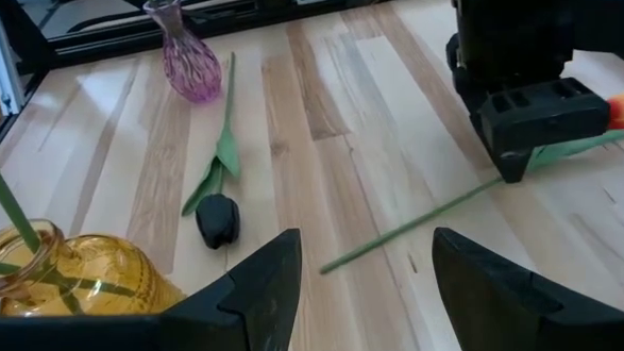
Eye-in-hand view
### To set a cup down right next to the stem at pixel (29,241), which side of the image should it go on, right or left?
left

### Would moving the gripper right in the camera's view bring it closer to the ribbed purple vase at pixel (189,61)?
no

